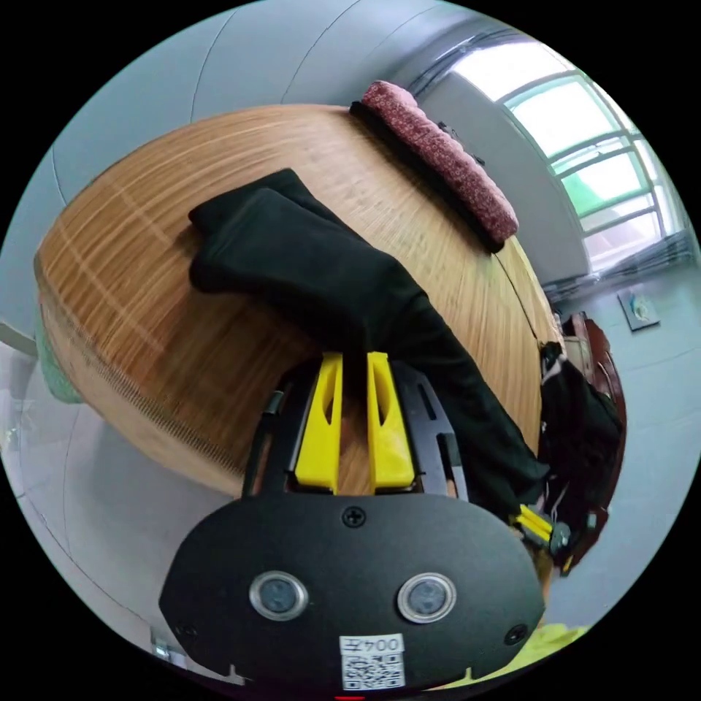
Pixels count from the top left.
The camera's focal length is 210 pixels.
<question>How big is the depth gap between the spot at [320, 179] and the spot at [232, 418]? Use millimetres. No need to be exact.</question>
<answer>About 94 mm.</answer>
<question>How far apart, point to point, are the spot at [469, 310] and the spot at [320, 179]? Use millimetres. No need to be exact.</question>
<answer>About 381 mm.</answer>
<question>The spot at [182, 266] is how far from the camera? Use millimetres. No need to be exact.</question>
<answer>About 138 mm.</answer>
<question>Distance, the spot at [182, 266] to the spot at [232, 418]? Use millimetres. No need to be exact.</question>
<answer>About 145 mm.</answer>
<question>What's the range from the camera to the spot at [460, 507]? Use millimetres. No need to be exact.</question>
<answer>About 46 mm.</answer>
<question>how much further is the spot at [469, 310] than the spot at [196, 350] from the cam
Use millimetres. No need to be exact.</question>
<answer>About 256 mm.</answer>
